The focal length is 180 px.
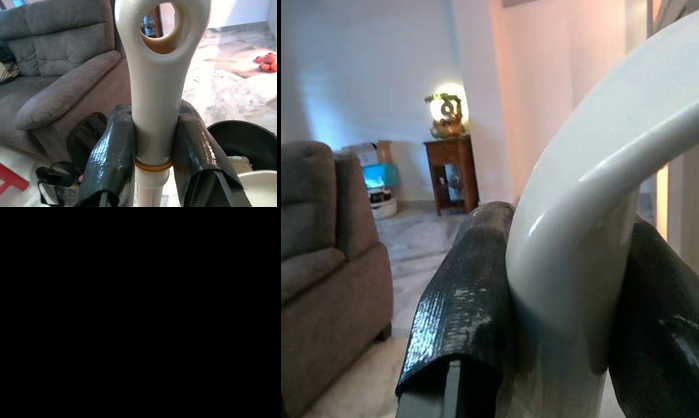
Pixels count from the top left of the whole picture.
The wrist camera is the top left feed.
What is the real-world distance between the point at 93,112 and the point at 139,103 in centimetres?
86.7

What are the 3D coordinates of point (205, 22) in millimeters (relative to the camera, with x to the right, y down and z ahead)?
(24, -29, 64)

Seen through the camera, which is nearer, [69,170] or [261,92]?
[69,170]

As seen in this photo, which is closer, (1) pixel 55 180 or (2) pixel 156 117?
(2) pixel 156 117

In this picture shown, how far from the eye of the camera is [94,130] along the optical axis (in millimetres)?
847

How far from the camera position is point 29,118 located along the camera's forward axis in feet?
2.435

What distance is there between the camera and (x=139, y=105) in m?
0.071

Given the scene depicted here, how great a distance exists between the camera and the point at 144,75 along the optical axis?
0.205ft

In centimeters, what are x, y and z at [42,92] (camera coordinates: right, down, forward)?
(-46.1, -4.8, 83.4)

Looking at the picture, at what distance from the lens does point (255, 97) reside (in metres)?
1.244

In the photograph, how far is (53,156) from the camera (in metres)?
0.886

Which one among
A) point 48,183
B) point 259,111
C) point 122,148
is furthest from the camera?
point 259,111

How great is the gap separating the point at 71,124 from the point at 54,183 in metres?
0.315

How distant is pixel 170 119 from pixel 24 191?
1267 mm

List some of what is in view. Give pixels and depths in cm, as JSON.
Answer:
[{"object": "brush handle", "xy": [157, 86], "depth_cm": 6.4}]

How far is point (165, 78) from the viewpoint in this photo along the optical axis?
6.2 centimetres

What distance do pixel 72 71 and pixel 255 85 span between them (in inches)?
52.03

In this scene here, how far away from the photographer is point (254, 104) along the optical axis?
3.903ft
